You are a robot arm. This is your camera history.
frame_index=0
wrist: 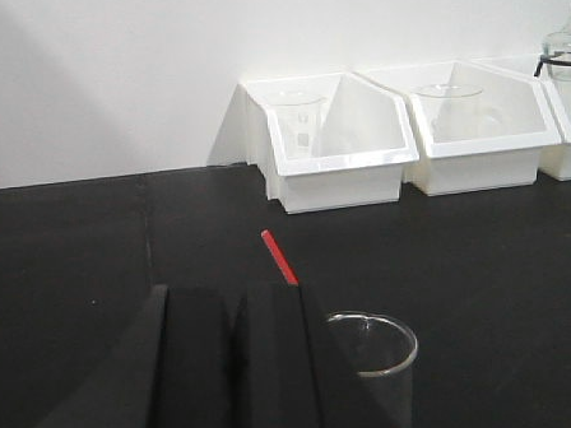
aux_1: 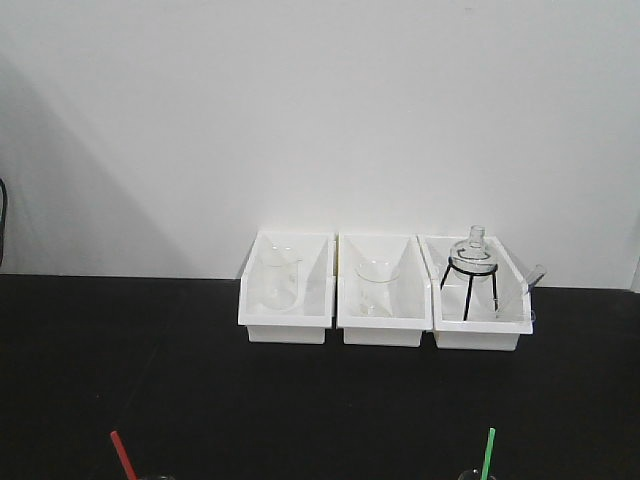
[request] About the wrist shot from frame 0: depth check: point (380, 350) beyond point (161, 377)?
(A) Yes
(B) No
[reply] (A)
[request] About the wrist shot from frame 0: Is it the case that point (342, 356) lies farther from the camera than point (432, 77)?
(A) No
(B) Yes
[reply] (A)
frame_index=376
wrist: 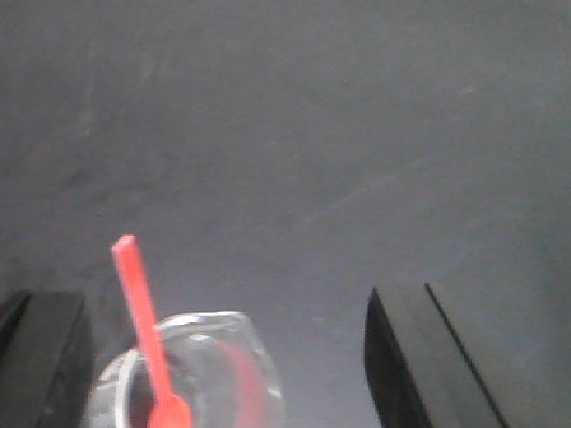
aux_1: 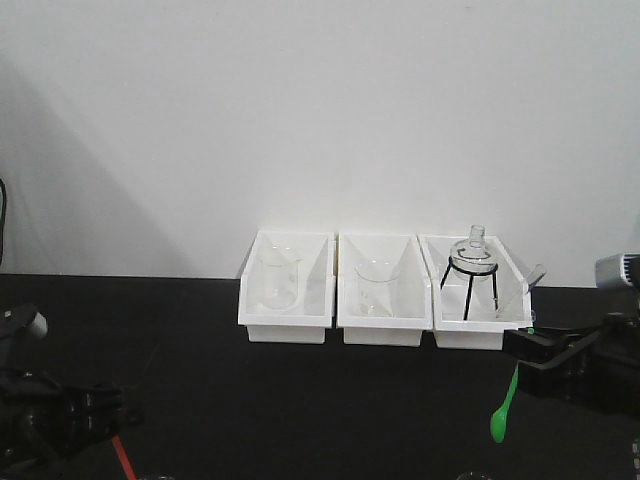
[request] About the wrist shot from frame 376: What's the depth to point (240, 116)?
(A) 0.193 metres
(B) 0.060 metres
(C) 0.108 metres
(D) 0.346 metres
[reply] (D)
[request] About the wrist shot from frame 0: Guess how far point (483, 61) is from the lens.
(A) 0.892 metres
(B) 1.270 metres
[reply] (A)
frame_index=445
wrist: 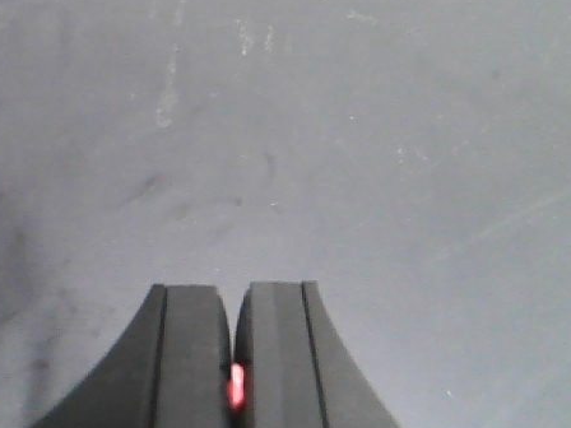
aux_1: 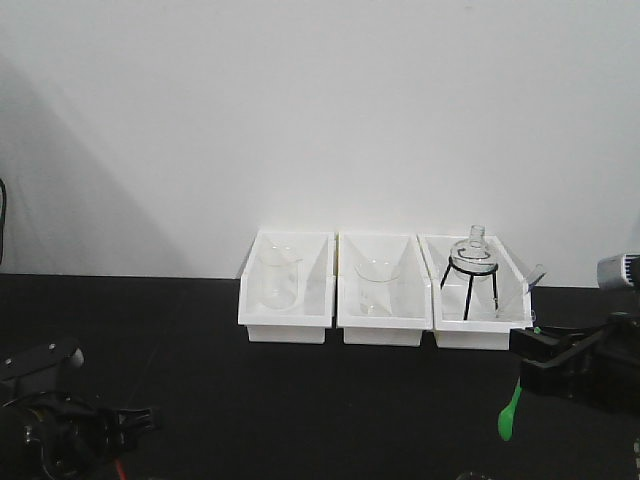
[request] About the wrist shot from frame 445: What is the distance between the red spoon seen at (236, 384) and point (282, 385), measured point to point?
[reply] 0.006 metres.
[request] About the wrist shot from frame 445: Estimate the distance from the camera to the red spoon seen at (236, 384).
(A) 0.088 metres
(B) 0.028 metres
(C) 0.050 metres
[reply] (A)
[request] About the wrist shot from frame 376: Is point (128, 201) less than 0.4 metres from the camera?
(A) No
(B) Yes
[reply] (B)
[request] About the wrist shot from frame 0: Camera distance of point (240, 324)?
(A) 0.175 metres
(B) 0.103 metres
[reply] (B)
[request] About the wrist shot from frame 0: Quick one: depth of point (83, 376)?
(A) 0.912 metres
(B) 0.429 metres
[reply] (B)
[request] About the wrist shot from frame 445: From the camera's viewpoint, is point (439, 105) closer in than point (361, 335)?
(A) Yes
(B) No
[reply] (B)
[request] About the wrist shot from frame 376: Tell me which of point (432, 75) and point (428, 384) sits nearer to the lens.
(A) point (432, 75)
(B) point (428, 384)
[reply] (B)
